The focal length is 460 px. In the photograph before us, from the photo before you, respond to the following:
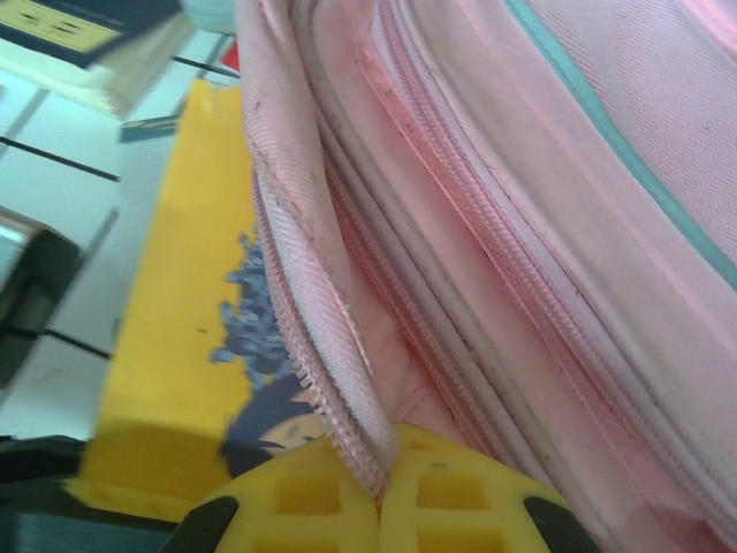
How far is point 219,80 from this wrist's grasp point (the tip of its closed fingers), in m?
0.30

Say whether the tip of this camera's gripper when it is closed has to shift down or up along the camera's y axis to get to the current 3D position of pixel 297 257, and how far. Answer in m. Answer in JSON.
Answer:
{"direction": "up", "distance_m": 0.039}

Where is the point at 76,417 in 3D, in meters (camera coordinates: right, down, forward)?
(-0.156, 0.073, 0.240)

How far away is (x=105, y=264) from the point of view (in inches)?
10.58

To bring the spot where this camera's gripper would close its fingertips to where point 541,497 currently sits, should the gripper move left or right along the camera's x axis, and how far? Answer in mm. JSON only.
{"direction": "right", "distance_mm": 22}

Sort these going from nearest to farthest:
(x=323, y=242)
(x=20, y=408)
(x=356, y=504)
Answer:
(x=356, y=504), (x=323, y=242), (x=20, y=408)

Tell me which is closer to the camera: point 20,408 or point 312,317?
point 312,317

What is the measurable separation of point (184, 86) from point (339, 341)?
30.0 centimetres

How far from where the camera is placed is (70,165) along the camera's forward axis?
293 millimetres

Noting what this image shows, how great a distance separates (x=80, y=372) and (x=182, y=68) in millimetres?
212

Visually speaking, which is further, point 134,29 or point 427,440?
point 134,29

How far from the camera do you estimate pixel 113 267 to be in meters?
0.27

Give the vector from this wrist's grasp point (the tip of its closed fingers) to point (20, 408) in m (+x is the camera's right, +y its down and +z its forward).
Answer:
(-0.190, 0.034, 0.150)

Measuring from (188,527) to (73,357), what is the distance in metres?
0.24

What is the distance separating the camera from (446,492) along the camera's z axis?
0.232ft

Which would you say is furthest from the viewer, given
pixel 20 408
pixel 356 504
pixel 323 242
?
pixel 20 408

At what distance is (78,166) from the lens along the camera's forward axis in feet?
0.96

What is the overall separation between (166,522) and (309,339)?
0.207 feet

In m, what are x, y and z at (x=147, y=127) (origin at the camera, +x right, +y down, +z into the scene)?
(-0.146, -0.102, 0.300)

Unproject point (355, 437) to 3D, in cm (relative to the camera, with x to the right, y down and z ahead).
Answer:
(-0.2, 2.5, 7.2)

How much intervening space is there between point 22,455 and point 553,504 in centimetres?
13.3

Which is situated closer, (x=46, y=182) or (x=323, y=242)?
(x=323, y=242)

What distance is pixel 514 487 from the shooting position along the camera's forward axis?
0.06 m

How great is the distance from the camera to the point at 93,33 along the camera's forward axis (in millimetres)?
296

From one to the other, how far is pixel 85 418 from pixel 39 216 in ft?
0.44

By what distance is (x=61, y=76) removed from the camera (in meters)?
0.29

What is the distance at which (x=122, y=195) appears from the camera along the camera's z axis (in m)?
0.28
